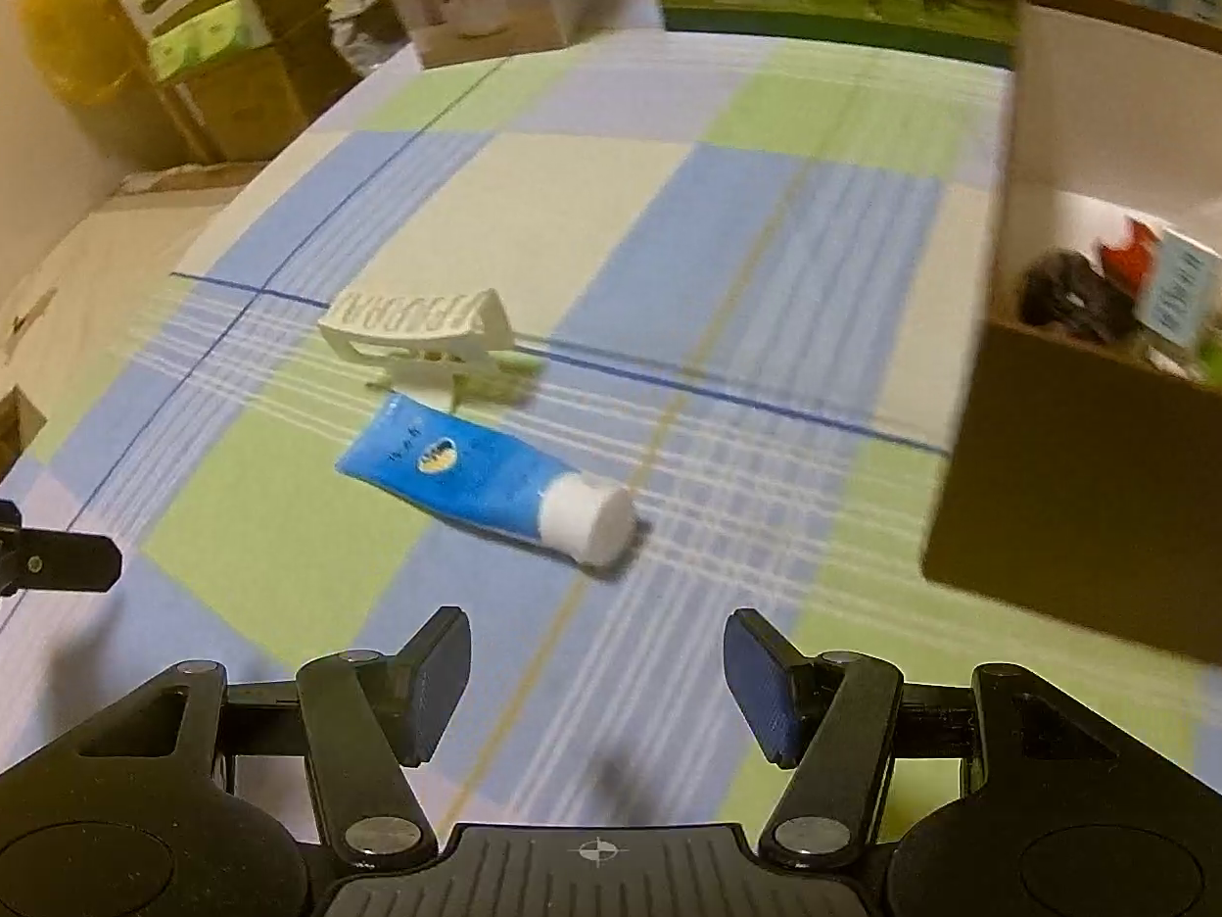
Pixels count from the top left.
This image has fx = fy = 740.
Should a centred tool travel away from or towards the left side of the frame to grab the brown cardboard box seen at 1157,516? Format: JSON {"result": "away from"}
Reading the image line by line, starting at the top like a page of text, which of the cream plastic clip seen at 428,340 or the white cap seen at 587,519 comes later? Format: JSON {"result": "the white cap"}
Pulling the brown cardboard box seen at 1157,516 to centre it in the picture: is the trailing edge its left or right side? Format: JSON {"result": "right"}
